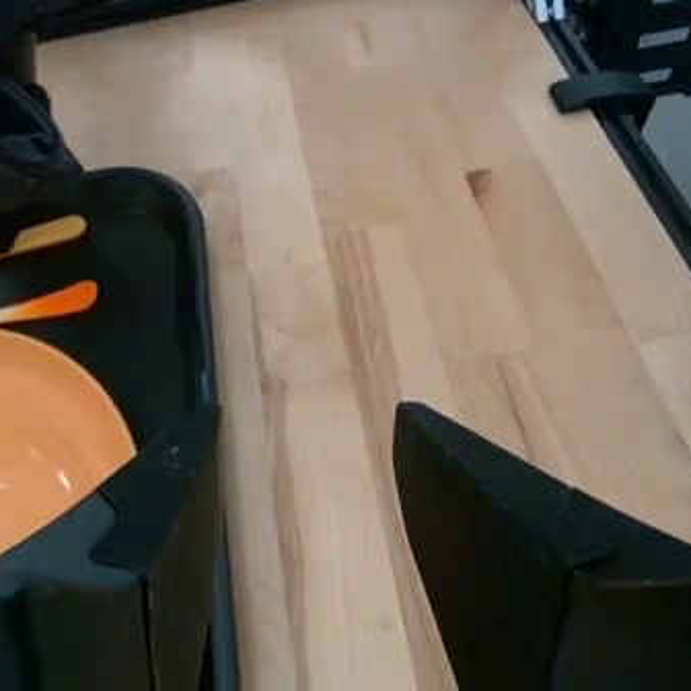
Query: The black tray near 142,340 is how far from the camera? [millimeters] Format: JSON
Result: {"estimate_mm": 367}
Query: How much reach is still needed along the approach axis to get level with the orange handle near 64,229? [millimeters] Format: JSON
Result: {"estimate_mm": 322}
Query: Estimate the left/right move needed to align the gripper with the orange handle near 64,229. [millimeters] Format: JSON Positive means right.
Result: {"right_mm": -129}
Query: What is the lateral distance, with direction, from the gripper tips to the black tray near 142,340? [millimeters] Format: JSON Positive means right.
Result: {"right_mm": -70}
